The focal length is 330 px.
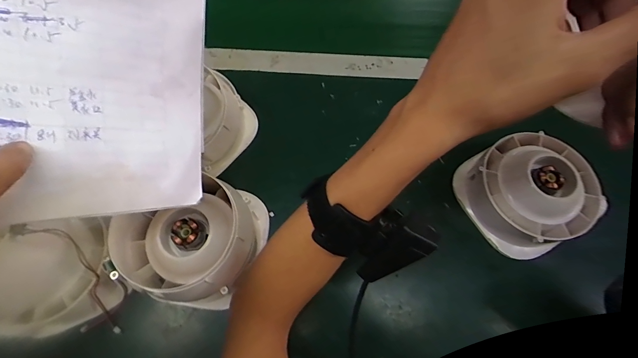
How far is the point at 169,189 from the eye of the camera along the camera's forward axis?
23.7cm

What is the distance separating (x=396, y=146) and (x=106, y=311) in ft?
1.12

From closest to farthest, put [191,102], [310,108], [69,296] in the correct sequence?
[191,102]
[69,296]
[310,108]

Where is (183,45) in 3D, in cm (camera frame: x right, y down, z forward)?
(-9.7, -9.6, 23.3)

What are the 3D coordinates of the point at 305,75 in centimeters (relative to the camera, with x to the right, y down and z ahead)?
(-1.9, -15.1, 47.2)

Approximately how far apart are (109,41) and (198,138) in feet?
0.27

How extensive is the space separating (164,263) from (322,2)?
0.75 meters

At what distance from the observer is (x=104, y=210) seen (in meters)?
0.21

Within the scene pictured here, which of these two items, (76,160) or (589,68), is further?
(76,160)

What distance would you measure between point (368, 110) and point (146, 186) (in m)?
0.32

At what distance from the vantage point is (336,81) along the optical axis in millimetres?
472

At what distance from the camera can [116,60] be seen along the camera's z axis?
0.21 m

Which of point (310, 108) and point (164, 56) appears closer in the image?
point (164, 56)

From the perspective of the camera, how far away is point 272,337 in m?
0.26

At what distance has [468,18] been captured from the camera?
164mm

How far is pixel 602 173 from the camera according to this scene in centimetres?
35.2

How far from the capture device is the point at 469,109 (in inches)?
6.86

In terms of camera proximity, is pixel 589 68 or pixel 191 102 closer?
pixel 589 68

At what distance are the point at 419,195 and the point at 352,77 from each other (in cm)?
19.5

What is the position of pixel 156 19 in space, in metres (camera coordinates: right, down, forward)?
(-0.109, -0.107, 0.219)

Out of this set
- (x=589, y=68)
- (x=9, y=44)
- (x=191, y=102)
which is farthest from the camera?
(x=191, y=102)

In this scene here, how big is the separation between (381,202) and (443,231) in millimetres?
234

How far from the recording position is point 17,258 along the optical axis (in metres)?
0.29
